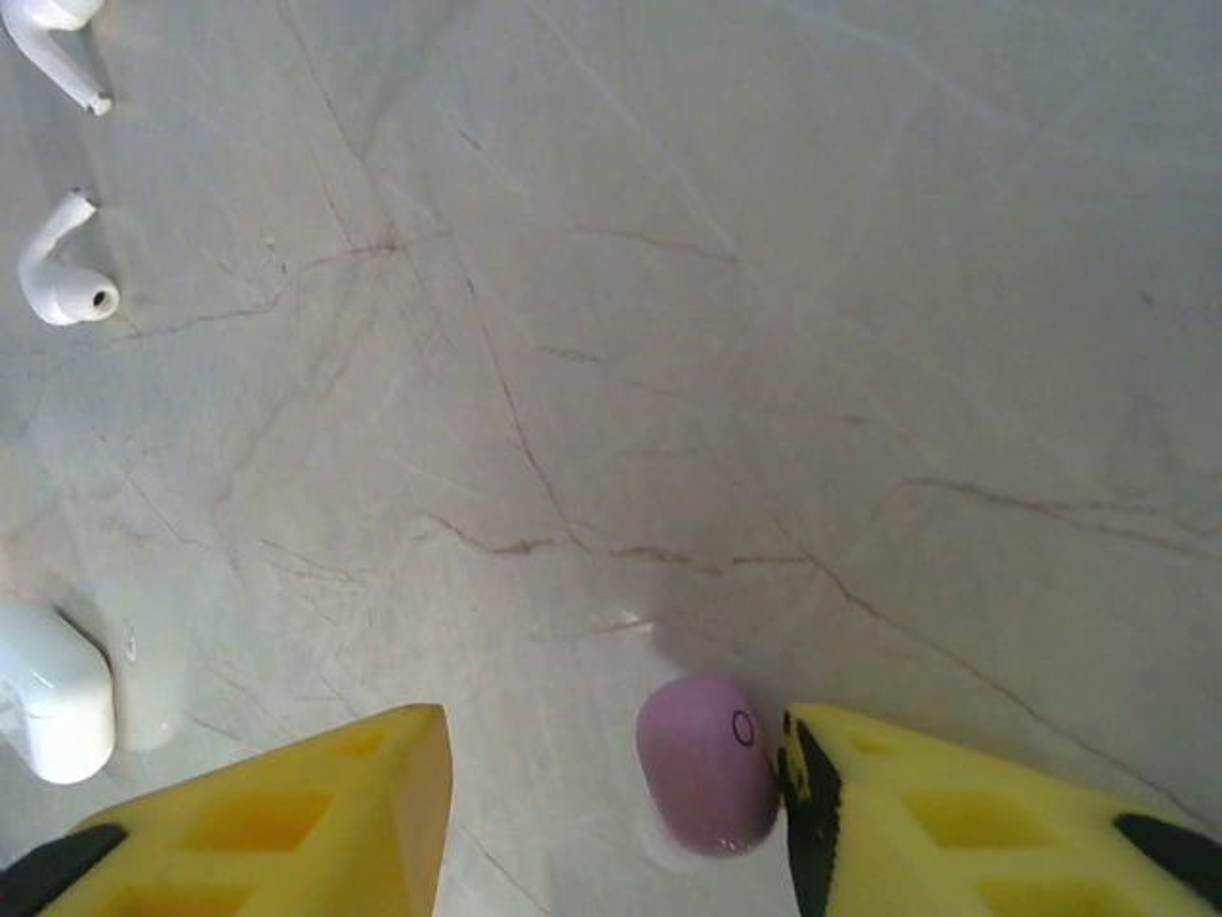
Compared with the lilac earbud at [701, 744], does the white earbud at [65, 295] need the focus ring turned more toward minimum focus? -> no
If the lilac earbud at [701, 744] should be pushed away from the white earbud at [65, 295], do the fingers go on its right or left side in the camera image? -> left
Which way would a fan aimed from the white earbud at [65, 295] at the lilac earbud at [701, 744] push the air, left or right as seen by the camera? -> right
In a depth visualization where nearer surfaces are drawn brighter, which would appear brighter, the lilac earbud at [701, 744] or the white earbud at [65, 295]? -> the lilac earbud
